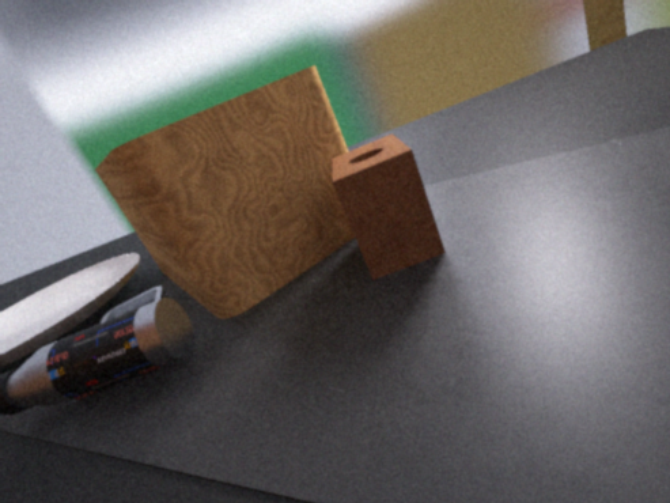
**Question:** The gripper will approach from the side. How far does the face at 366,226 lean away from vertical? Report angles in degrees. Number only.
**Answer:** 0

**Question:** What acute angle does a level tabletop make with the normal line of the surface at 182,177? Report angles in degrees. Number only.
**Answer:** 0

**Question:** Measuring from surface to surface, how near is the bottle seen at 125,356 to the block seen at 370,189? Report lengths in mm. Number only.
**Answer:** 139

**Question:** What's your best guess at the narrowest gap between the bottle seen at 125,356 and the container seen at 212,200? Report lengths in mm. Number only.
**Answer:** 20

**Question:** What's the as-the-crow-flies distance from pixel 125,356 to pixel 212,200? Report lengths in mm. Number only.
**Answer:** 119

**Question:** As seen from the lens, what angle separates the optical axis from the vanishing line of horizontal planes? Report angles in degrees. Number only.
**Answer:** 21

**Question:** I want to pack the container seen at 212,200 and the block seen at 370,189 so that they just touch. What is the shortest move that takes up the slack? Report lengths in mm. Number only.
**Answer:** 13

